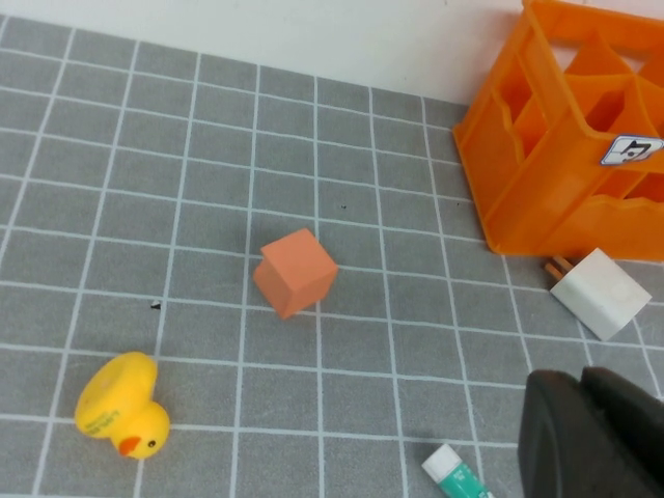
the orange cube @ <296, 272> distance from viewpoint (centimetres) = 38.3
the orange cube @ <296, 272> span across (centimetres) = 4.9
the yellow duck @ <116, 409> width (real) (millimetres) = 48
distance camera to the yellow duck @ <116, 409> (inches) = 12.2
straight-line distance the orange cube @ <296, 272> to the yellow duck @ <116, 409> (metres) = 0.129
